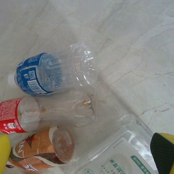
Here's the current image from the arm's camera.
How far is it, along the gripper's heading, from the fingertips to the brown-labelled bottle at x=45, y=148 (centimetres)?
7.7 centimetres
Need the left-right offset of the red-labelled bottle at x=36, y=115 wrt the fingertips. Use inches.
2.7 inches to the left
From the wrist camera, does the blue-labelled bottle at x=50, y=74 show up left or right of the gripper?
left
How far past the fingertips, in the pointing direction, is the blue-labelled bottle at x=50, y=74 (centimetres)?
11.7 centimetres
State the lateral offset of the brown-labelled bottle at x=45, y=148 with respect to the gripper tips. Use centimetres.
4.9 centimetres to the left
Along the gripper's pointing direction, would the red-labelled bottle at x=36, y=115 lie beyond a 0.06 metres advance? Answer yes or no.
yes
